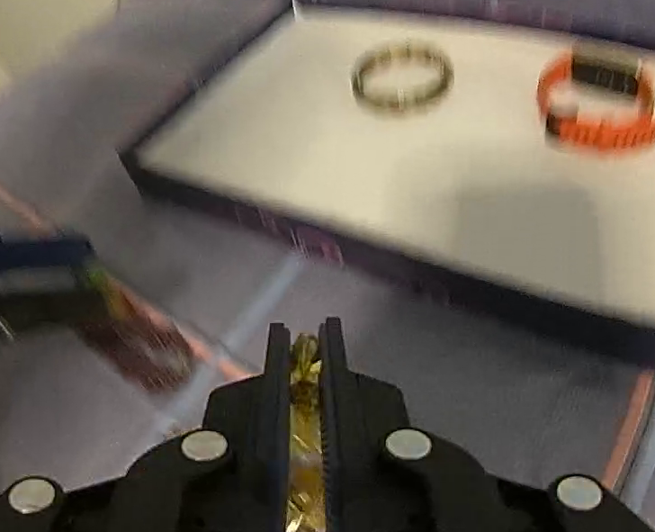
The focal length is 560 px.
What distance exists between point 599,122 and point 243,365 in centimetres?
20.6

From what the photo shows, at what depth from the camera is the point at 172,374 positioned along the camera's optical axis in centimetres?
23.9

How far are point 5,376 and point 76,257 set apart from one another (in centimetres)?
9.0

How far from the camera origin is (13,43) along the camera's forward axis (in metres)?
1.085

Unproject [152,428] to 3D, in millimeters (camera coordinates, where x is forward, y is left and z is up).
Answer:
(223, 74, -72)

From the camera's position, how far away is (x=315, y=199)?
0.284 m

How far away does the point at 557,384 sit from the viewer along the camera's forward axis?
0.194 meters

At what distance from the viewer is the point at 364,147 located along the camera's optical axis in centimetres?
29.7

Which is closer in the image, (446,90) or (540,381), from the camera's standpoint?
(540,381)

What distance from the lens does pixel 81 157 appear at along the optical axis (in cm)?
36.3

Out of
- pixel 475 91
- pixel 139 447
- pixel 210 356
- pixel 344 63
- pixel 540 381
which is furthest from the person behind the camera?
pixel 344 63

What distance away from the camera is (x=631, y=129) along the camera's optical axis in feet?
0.786

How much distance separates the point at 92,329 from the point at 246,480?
0.219 meters

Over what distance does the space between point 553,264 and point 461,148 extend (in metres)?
0.086

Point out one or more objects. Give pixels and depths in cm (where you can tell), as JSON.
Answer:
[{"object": "tray", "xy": [610, 329], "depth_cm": 17.9}, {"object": "yellow beaded necklace", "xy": [305, 377]}]

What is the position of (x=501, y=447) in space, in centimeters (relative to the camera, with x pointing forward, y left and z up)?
(18.6, -6.3, -6.7)

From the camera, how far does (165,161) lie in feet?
1.066

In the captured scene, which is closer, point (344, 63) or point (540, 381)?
point (540, 381)
